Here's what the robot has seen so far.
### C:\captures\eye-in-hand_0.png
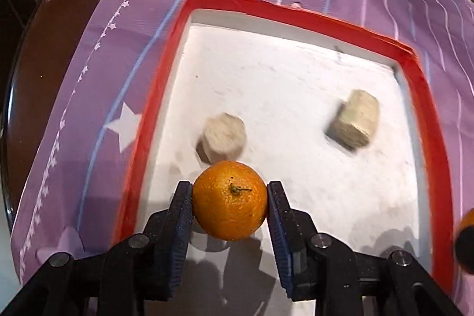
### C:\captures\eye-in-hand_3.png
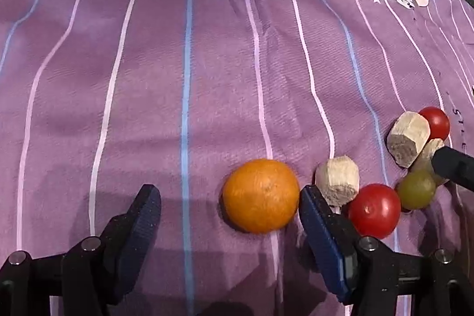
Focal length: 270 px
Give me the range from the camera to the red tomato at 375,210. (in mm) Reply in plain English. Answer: The camera is 116 mm from the red tomato at 375,210.
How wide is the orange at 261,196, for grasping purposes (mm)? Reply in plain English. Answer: My estimate is 34 mm.
